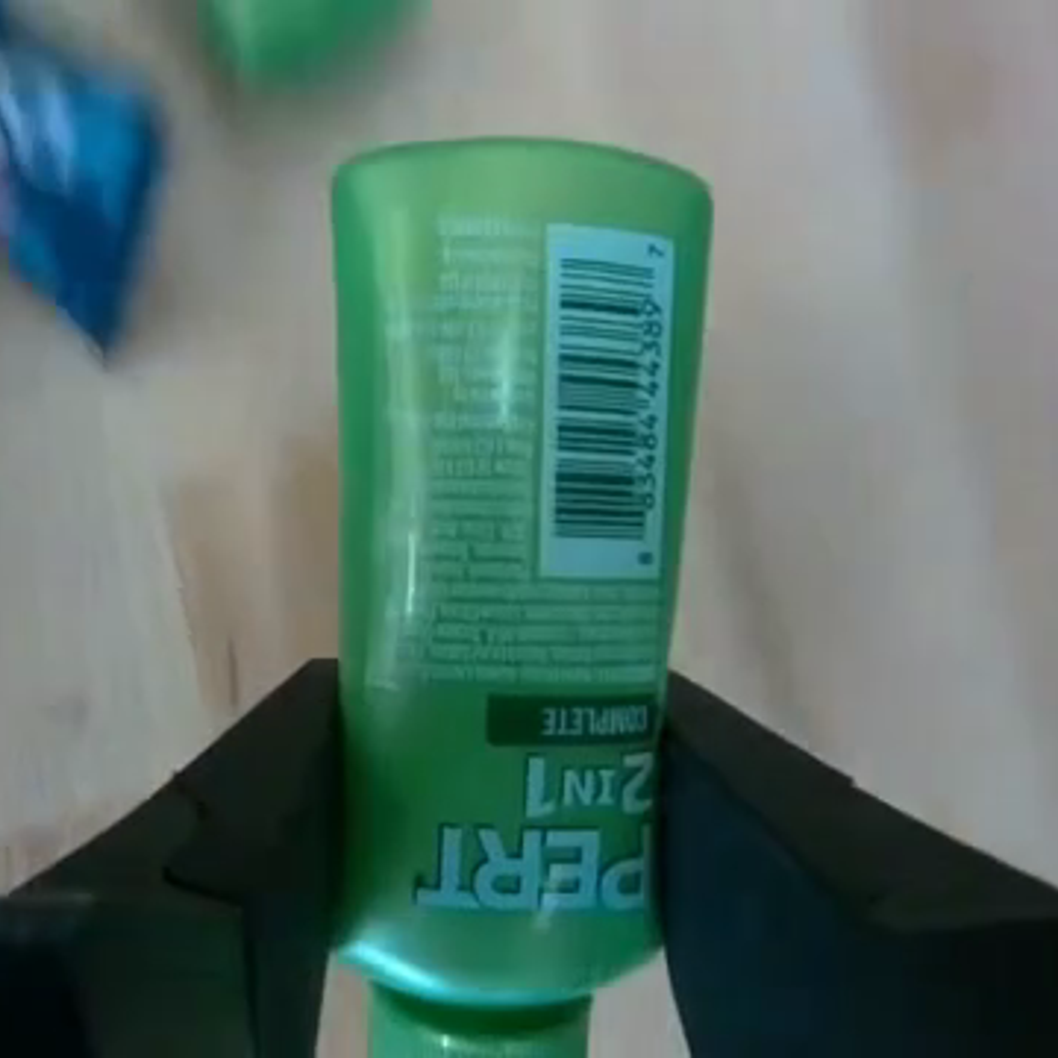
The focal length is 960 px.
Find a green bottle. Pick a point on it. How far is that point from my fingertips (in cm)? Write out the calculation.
Where the fingertips would meet: at (481, 705), depth ≈ 11.0 cm
Green bottle: at (509, 559), depth ≈ 8.5 cm
Ahead = object depth - fingertip depth = 8.5 - 11.0 = -2.5 cm
Right of the fingertips ≈ 0.0 cm
Down from the fingertips ≈ -1.7 cm
Straight-line distance = √(ahead² + right² + down²) = √((-2.5)² + 0.0² + (-1.7)²) = 3.0 cm
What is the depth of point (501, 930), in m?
0.086
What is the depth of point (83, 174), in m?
0.121
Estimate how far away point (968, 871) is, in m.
0.062
